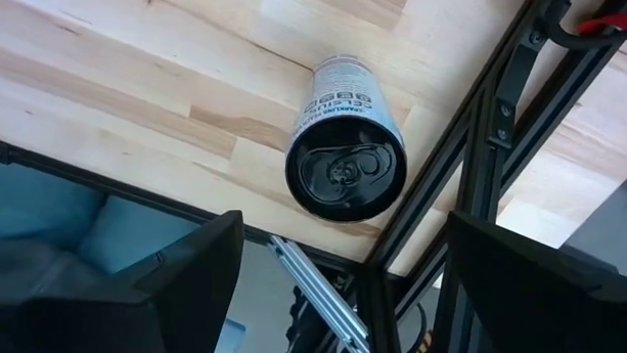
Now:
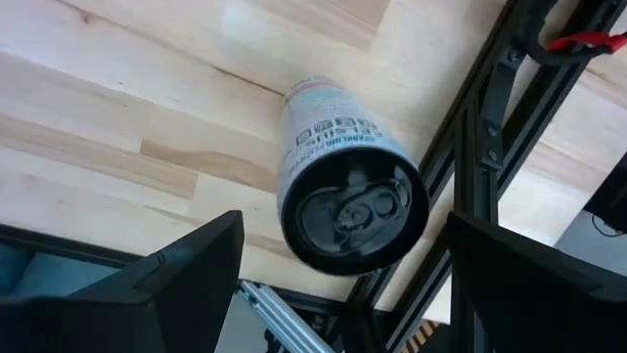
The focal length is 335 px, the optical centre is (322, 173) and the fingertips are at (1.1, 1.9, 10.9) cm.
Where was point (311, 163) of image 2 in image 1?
[308, 127]
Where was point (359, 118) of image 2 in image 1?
[358, 93]
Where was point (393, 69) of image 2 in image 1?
[416, 48]
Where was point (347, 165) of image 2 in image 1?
[338, 130]
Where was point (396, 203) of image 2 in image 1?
[379, 164]
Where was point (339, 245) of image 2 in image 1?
[332, 194]
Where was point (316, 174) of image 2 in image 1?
[312, 136]
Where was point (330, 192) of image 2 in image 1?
[325, 152]
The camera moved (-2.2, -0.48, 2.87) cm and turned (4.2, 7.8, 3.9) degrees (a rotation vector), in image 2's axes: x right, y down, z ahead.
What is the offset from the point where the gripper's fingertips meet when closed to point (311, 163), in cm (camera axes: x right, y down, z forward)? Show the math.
In image 1: (308, 127)
Lens distortion: small
Without the rotation = (308, 127) rotated by (-4.2, -7.8, -3.9) degrees = (260, 154)
Shift in x = 260 - 311 = -51 px
Pixels from centre = 260 - 322 = -62 px
Depth = (focal length · move right - pixels from centre · move ahead) / shift = (335 · (-2.2) - (-62) · 2.87) / (-51) = (-737 - (-177.94)) / (-51) = -559.06 / (-51) = 11.0 cm
Right of the camera = (x - centre x) · depth / focal length = (311 - 322) · 11.0 / 335 = -0.4 cm
Down from the camera = (y - centre y) · depth / focal length = (163 - 173) · 11.0 / 335 = -0.3 cm
From the fingertips = (right, down, depth) - fingertips = (-0.4, -0.3, 11.0) - (1.1, 1.9, 10.9) = (-1.5, -2.2, 0.1) cm
Is that point where the fingertips would close? no
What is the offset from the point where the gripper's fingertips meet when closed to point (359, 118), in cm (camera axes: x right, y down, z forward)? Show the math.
In image 1: (358, 93)
Lens distortion: small
Without the rotation = (358, 93) rotated by (-4.2, -7.8, -3.9) degrees = (307, 118)
Shift in x = 307 - 359 = -52 px
Pixels from centre = 307 - 322 = -15 px
Depth = (focal length · move right - pixels from centre · move ahead) / shift = (335 · (-2.2) - (-15) · 2.87) / (-52) = (-737 - (-43.05)) / (-52) = -693.95 / (-52) = 13.3 cm
Right of the camera = (x - centre x) · depth / focal length = (359 - 322) · 13.3 / 335 = 1.5 cm
Down from the camera = (y - centre y) · depth / focal length = (118 - 173) · 13.3 / 335 = -2.2 cm
From the fingertips = (right, down, depth) - fingertips = (1.5, -2.2, 13.3) - (1.1, 1.9, 10.9) = (0.4, -4.1, 2.4) cm
Is that point where the fingertips would close? no
